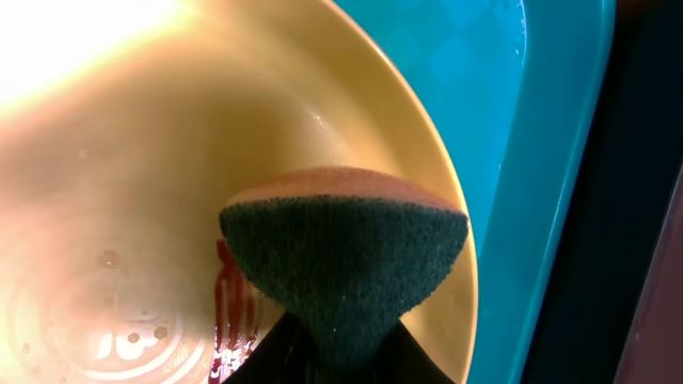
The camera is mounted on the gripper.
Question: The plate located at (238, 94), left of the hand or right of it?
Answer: I'm going with left.

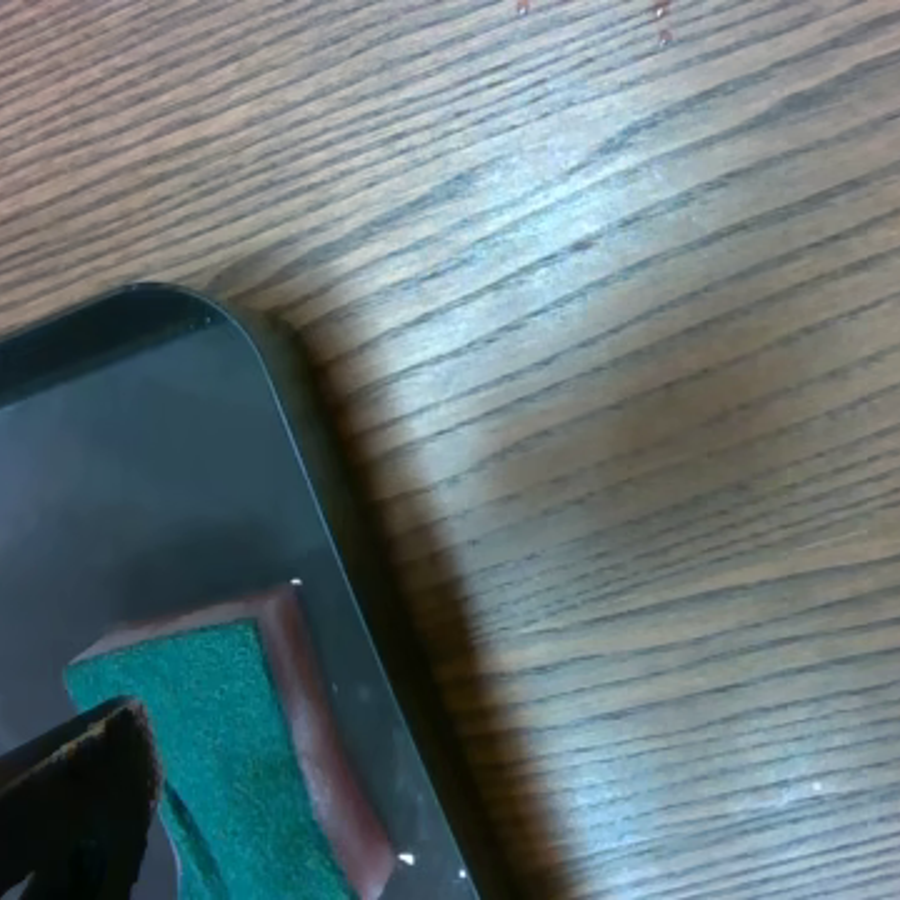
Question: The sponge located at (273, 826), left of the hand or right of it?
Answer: I'm going with left.

